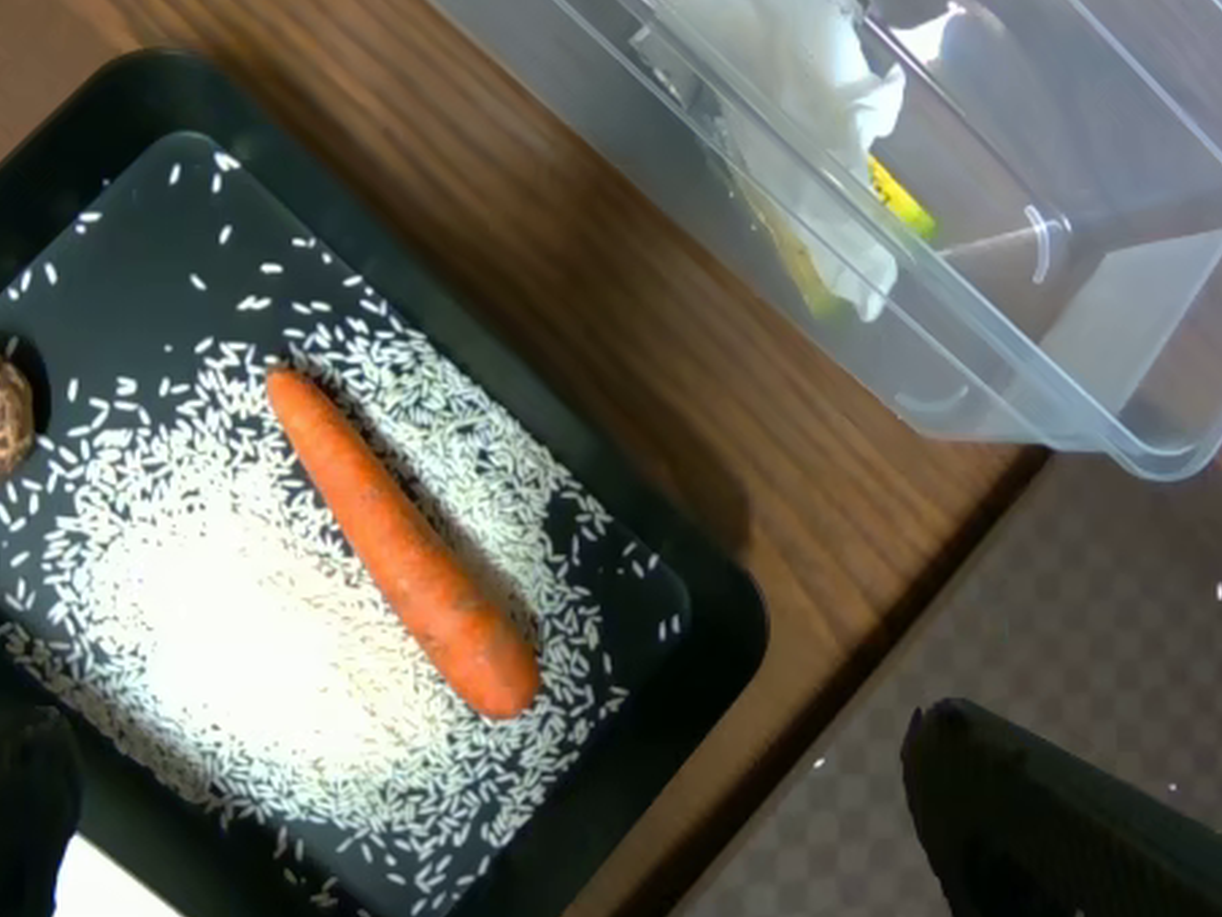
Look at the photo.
[request] How far does the camera sit from the carrot at (x=463, y=628), in centimeters?
[reply] 27.7
[request] I'm about to grab the carrot at (x=463, y=628). How wide is it, in centimeters?
[reply] 2.3
[request] In the real world, how long is the carrot at (x=463, y=628), in centimeters?
[reply] 13.6
